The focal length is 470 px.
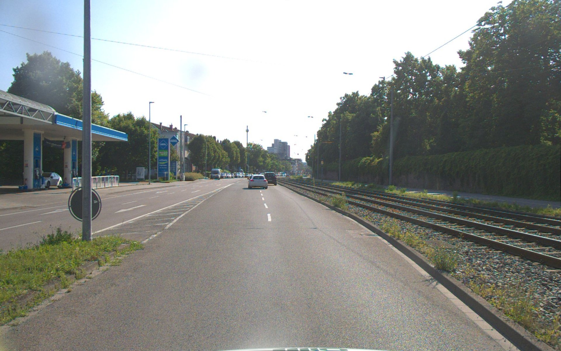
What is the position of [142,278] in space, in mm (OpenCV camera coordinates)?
(-2075, 1460, 6841)

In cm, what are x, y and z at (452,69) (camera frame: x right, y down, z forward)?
(1833, -1077, 5161)

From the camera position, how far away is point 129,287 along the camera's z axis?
20.5ft

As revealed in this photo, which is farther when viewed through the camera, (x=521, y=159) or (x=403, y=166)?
(x=403, y=166)

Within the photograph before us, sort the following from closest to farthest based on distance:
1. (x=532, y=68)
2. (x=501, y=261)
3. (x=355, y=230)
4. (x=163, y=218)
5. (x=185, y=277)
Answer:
1. (x=185, y=277)
2. (x=501, y=261)
3. (x=355, y=230)
4. (x=163, y=218)
5. (x=532, y=68)

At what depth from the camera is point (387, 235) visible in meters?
11.9

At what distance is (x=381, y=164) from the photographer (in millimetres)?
57925

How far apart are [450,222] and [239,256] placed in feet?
30.4

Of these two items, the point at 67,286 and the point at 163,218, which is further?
the point at 163,218

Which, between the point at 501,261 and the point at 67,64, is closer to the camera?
the point at 501,261

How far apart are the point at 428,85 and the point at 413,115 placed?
15.2ft

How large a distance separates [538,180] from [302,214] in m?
15.8

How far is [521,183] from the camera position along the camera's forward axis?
2790cm

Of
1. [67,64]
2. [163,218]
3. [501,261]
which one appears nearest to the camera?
[501,261]

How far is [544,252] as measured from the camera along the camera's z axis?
28.5ft

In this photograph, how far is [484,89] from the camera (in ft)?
119

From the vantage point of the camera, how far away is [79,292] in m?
6.00

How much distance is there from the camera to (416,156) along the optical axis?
47.1 meters

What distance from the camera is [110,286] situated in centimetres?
633

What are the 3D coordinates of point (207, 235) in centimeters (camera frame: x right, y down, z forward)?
(-193, 147, 1168)

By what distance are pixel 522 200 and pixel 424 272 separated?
18.7 metres

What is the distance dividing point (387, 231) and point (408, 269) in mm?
4340

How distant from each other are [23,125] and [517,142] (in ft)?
117
